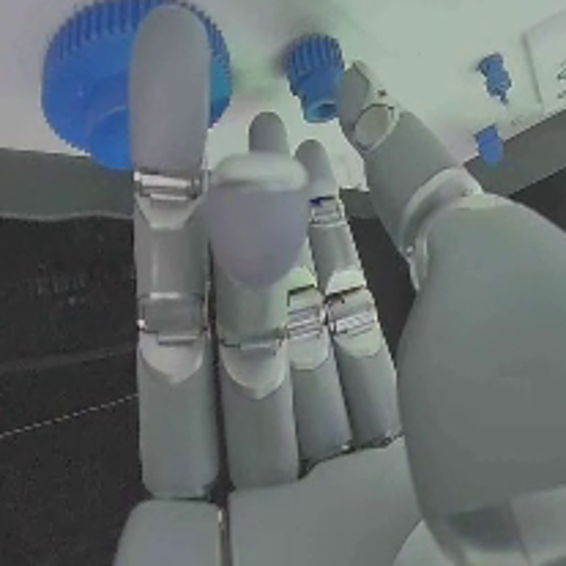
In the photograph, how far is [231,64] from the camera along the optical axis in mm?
127

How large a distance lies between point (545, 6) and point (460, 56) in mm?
46

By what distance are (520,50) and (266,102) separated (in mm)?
135

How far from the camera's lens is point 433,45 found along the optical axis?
134mm

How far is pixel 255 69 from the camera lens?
134 millimetres

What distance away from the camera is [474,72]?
16.3 cm

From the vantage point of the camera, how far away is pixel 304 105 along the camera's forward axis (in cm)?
12.9

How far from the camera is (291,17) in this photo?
112 millimetres

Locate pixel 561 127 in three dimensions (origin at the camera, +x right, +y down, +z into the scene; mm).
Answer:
(282, -129, 289)

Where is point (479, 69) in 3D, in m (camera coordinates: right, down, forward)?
(0.100, -0.092, 0.162)

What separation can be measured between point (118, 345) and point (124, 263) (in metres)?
0.125

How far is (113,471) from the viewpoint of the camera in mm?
655

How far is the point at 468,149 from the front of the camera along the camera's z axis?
28.2 centimetres
